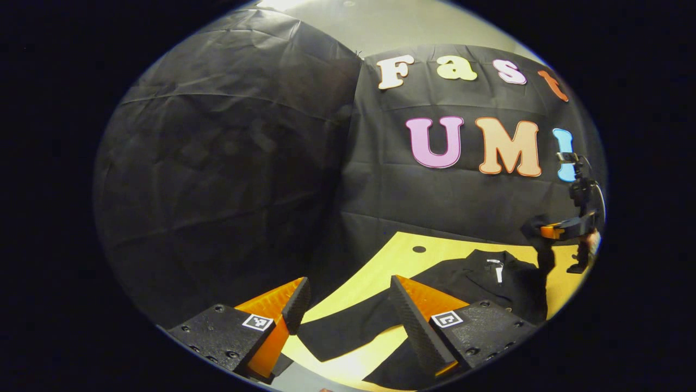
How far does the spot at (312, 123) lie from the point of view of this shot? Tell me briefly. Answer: 66.9 cm or so.
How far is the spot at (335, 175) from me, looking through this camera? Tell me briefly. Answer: It's 95.4 cm away.
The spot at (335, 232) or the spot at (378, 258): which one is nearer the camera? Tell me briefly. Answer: The spot at (378, 258).
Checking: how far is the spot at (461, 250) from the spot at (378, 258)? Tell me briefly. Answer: Somewhere around 32.5 cm.
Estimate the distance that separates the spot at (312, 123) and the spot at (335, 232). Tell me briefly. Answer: About 70.0 cm, straight-line.
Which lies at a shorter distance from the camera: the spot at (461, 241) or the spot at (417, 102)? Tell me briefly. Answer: That would be the spot at (461, 241).
